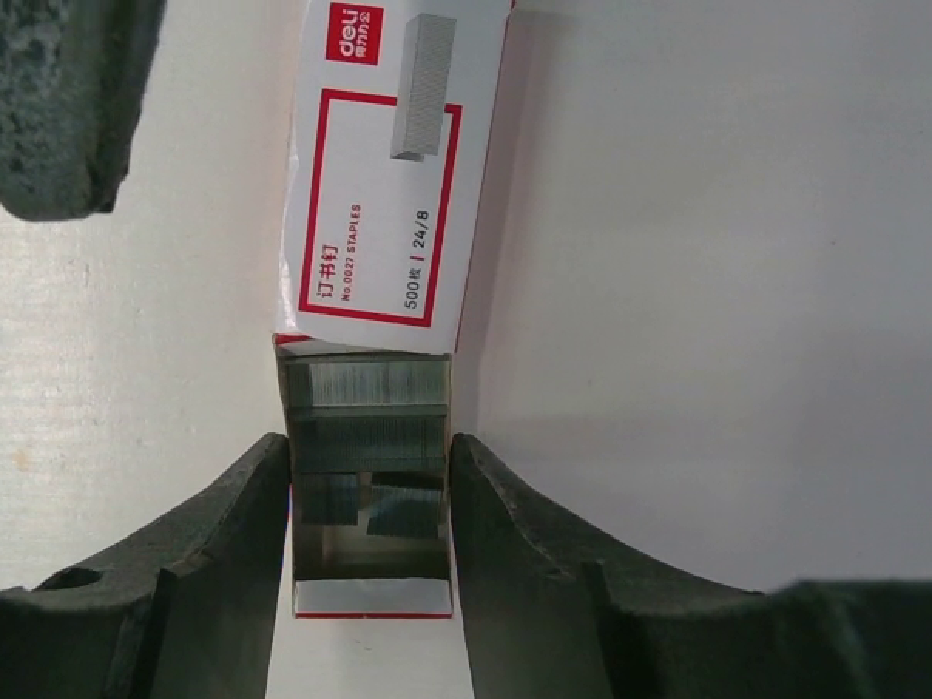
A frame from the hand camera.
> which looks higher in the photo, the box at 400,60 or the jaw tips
the box at 400,60
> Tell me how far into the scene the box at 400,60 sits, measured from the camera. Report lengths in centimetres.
12.3 centimetres
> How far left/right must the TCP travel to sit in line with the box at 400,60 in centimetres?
0.7 centimetres right
